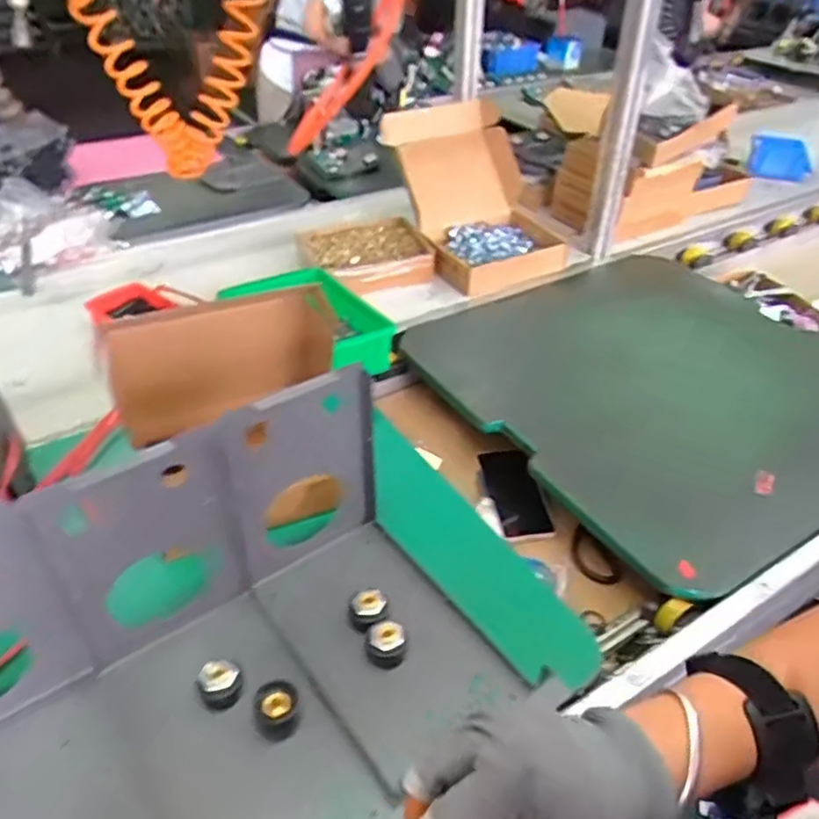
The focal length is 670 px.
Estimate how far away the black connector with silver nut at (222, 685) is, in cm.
58.4
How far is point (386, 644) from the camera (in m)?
0.603
